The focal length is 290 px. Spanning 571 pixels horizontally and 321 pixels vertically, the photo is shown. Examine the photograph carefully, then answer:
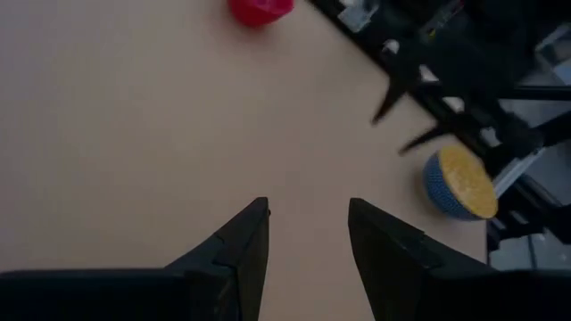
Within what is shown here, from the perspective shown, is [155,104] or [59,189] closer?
[59,189]

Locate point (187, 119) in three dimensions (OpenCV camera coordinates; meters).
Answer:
(-0.109, -0.049, 0.316)

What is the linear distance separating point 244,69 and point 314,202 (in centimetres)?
20.7

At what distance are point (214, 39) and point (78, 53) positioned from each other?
0.167m

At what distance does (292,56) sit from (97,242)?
0.377m

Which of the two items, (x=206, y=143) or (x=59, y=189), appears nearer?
(x=59, y=189)

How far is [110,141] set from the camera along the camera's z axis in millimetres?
263

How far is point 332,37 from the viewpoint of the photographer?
0.574 m

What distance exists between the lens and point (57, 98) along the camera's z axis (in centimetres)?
25.7

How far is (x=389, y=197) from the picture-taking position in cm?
42.8

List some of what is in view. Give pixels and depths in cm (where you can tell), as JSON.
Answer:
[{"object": "speckled yellow bowl", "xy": [459, 182], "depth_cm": 43.6}, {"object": "small red bowl", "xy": [260, 10]}]

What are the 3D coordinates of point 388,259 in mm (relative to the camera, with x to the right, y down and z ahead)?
(27, 26, 76)

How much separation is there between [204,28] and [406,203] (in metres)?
0.390

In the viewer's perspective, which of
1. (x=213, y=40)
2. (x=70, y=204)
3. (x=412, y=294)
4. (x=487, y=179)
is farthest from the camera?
(x=487, y=179)

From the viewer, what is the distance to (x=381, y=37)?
59.1cm

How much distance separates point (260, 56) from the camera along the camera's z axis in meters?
0.430

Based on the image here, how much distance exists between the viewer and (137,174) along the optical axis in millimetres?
262

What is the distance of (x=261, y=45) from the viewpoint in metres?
0.445
